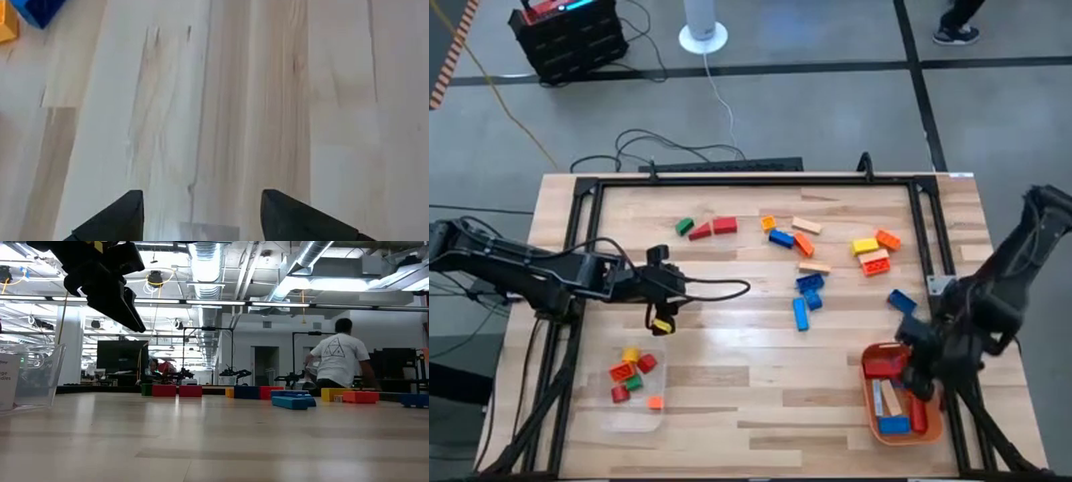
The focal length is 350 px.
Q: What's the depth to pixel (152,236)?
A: Roughly 0.226 m.
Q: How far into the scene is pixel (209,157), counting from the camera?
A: 0.247 m from the camera.
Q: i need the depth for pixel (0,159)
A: Somewhere near 0.260 m.
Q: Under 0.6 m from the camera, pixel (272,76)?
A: yep
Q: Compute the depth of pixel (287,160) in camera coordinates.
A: About 0.242 m from the camera.
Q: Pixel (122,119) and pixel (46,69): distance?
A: That's roughly 0.094 m.
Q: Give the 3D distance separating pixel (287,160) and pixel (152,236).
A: Roughly 0.106 m in a straight line.
